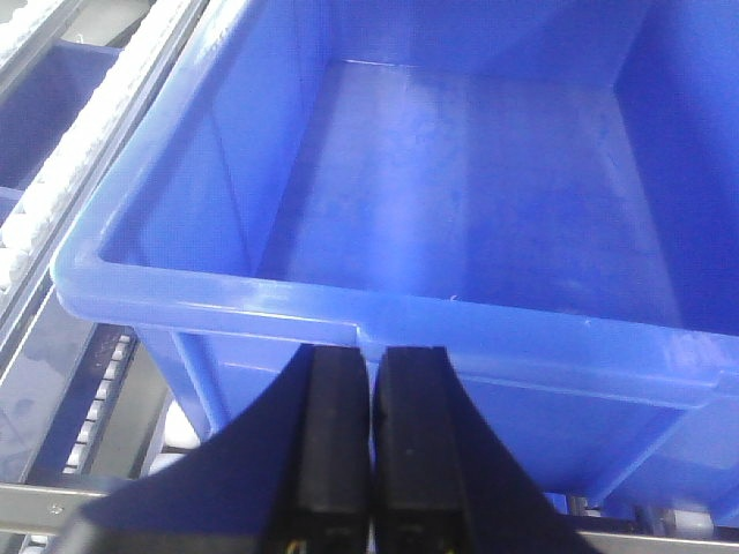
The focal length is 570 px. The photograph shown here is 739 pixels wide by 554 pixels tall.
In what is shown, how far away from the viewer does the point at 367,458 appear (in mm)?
88

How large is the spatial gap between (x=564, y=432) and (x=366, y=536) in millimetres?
205

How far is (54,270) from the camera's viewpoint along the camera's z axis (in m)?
0.21

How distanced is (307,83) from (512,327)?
1.292 ft

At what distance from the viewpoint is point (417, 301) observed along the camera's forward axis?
206 mm

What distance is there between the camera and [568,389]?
197 millimetres

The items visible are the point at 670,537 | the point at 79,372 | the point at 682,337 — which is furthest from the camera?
the point at 79,372

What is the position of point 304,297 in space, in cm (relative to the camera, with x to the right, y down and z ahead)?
(-1.9, 1.7, 20.6)

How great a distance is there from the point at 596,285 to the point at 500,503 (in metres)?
0.39

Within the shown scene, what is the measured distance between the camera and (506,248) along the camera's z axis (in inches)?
17.77

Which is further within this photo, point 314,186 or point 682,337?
point 314,186

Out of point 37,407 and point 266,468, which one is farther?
point 37,407

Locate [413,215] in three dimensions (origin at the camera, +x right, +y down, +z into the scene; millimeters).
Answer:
(48, -30, 472)

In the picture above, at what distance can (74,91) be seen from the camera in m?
1.05

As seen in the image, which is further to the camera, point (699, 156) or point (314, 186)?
point (314, 186)

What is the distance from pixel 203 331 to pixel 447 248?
27.3cm

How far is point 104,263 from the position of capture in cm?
21.3

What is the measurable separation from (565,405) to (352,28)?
1.533 feet

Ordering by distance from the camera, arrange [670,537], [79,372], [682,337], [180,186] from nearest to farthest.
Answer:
[682,337] → [180,186] → [670,537] → [79,372]

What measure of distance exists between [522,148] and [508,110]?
0.06m

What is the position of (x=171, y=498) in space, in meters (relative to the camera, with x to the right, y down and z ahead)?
(-0.021, 0.028, 0.066)

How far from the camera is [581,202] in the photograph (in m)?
0.49

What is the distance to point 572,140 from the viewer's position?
54.8 centimetres
